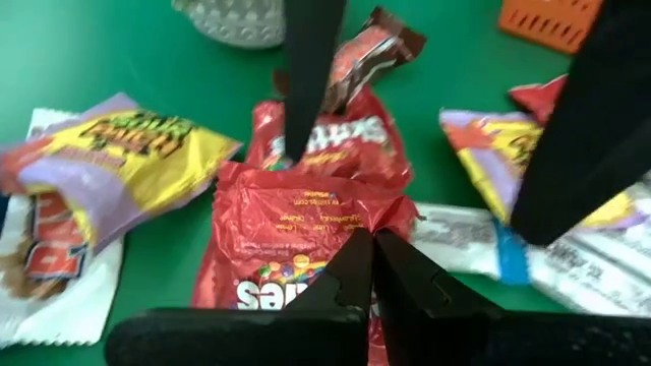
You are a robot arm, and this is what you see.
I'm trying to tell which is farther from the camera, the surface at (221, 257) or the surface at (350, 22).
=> The surface at (350, 22).
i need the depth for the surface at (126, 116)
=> 148 millimetres.
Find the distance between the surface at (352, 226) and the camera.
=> 120 millimetres.
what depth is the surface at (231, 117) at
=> 183 millimetres.
